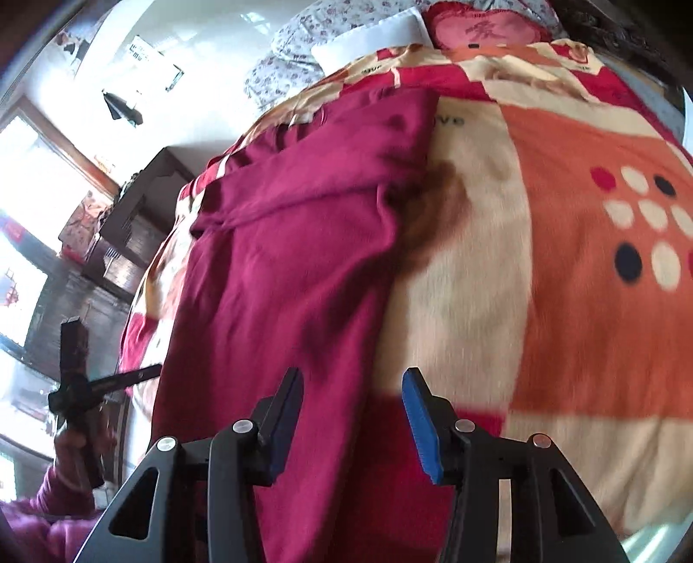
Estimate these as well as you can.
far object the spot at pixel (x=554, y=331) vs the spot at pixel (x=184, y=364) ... The spot at pixel (x=184, y=364)
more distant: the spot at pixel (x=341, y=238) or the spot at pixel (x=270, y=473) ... The spot at pixel (x=341, y=238)
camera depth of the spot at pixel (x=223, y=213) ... 36.2 centimeters
